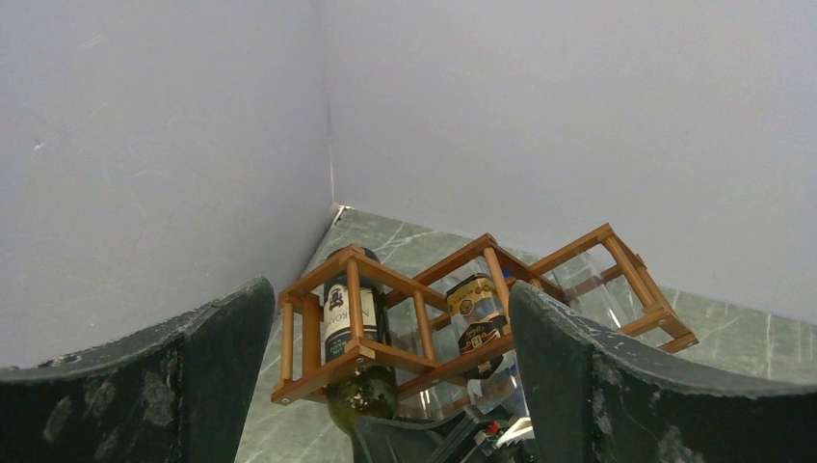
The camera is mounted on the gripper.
the gold-labelled bottle at (361, 395) depth value:
41 cm
fingertip-to-gold-labelled bottle at (361, 395) lateral offset:
left 4 cm
